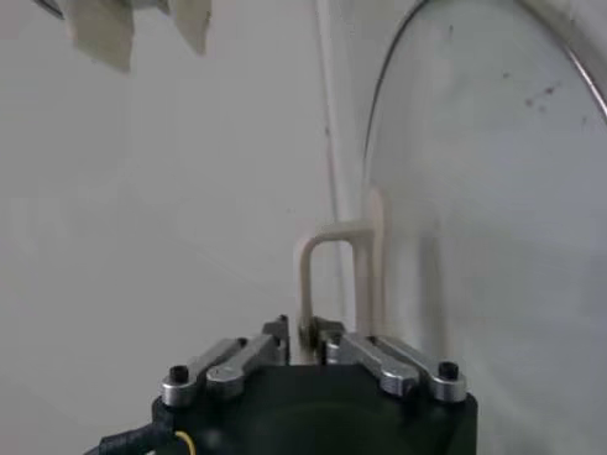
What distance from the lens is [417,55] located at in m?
0.21

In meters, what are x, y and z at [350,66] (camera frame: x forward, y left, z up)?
(0.383, -0.043, 0.150)

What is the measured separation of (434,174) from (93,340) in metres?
0.59

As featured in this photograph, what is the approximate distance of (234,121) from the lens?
1.873ft

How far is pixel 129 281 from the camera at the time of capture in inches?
23.40

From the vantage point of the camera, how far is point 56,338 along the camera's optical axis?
602 millimetres

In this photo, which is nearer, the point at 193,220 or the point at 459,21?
the point at 459,21

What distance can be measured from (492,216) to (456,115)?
1.88 inches

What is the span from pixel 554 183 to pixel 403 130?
12.8 cm

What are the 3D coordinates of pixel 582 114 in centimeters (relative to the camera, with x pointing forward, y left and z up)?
(11.0, -7.3, 2.9)

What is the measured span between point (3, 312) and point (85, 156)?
11.00 inches

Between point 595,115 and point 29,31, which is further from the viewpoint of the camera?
point 29,31

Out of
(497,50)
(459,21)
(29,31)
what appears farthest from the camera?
(29,31)

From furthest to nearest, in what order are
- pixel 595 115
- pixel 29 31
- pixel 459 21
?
pixel 29 31 > pixel 459 21 > pixel 595 115

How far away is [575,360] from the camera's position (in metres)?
0.12

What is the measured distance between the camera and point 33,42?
53.3cm

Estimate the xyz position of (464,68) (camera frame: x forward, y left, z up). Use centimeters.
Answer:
(16.5, -6.4, 6.3)

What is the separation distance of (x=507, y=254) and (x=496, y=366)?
1.96 inches

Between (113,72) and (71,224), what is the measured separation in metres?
0.23

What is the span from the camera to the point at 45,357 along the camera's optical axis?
1.987 ft

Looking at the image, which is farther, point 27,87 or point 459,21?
point 27,87

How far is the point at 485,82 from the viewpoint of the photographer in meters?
0.15

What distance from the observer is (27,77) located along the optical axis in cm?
54.0
